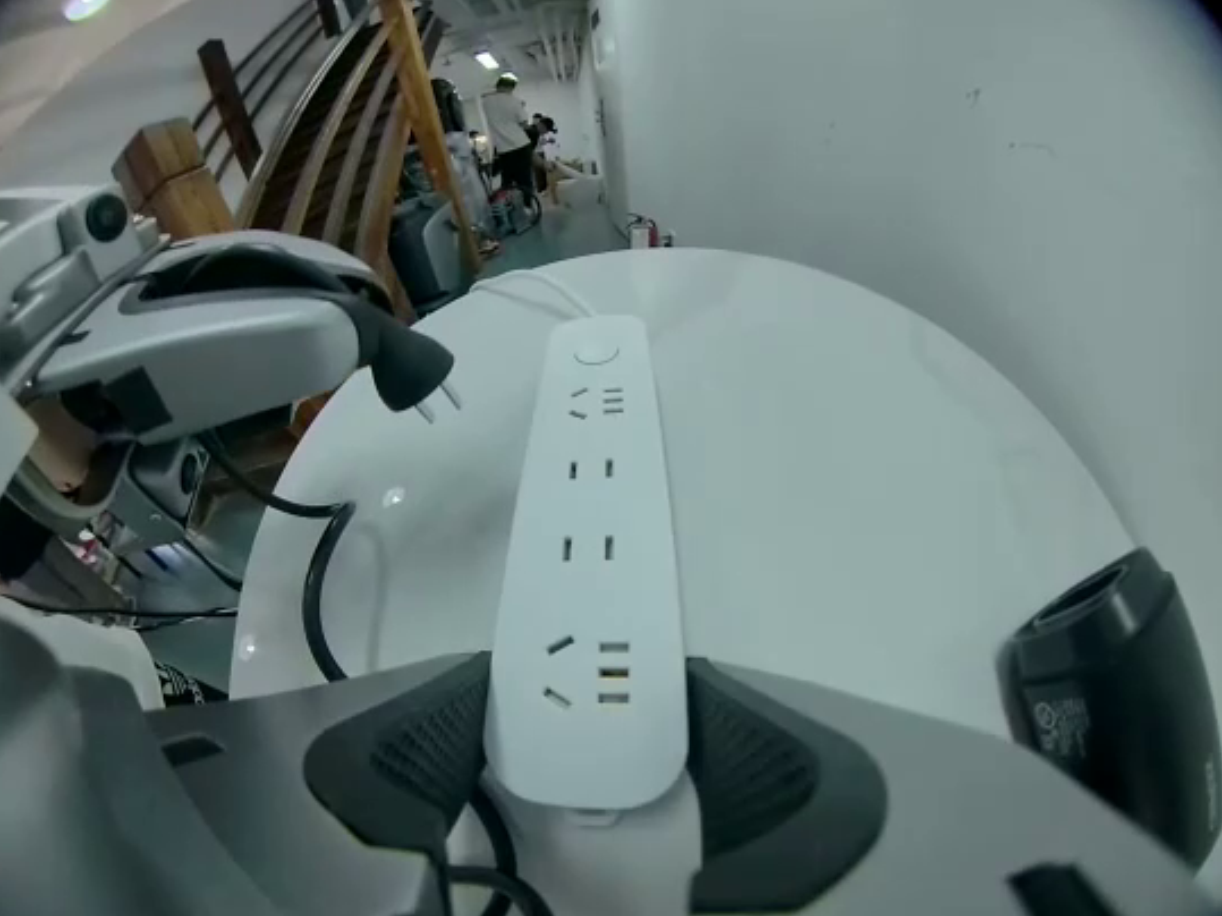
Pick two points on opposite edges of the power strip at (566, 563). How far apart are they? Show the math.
Real span ≈ 5.0 cm
Opposite edges: (506, 563), (676, 563)
Span in the image = 676 − 506 = 170 px
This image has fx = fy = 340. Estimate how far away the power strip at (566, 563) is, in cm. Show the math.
Depth = focal length × real span ÷ span in the image = 340 × 5.0 ÷ 170 = 10.0 cm
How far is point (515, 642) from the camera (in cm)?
9.0
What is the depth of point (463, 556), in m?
0.142
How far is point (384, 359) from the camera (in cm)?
8.9
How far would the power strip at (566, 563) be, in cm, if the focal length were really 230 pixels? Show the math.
Depth = focal length × real span ÷ span in the image = 230 × 5.0 ÷ 170 = 6.8 cm
